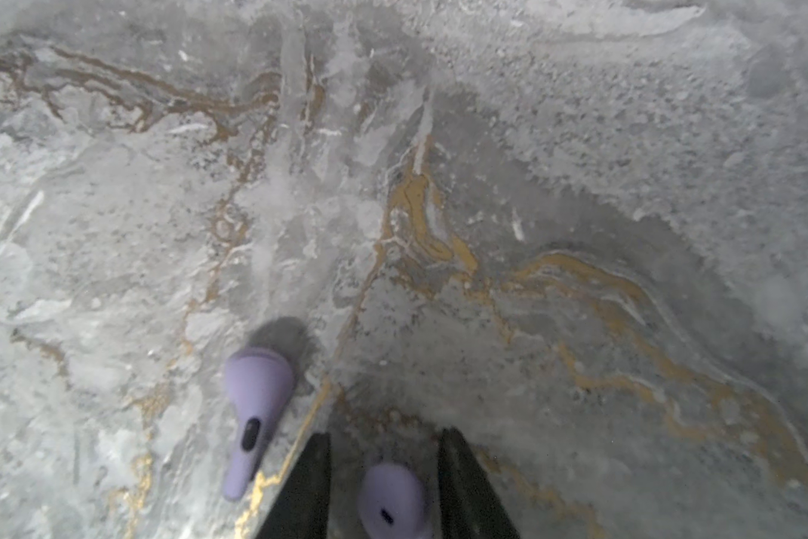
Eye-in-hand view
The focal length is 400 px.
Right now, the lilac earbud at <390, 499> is 0.9 cm from the gripper tips.
